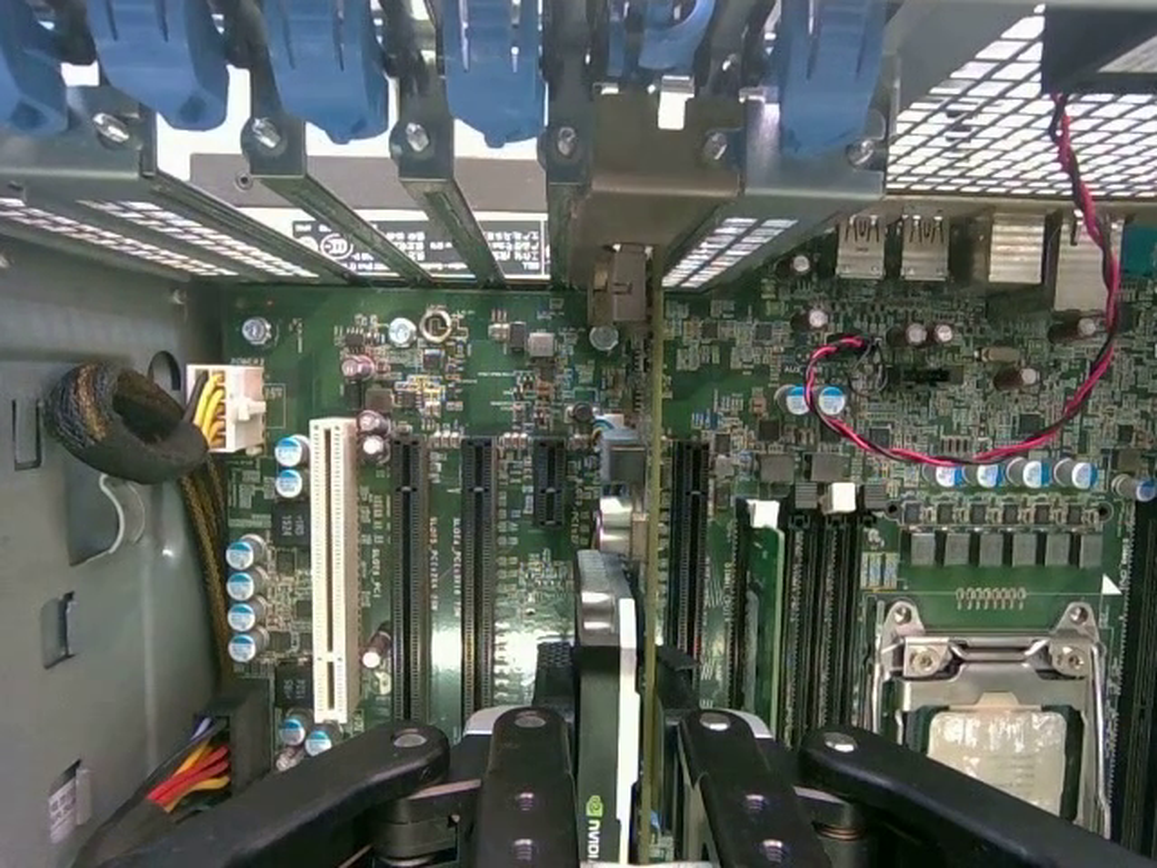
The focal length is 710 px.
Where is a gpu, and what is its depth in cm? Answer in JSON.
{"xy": [611, 653], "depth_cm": 12.4}
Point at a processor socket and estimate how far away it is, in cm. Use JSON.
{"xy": [995, 722], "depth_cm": 21.4}
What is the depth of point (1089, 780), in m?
0.217
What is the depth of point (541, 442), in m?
0.208
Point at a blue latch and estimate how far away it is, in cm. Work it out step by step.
Pixel: (487, 64)
Opposite edges: (444, 75), (538, 70)
Size in pixels = sqrt((538 - 444)^2 + (75 - 70)^2) = 94 px
True size ≈ 1.1 cm
Depth = focal length * true size / size in pixels = 710 * 1.1 / 94 = 8.3 cm
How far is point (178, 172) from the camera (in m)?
0.101
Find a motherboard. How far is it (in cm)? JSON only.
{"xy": [472, 362], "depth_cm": 20.7}
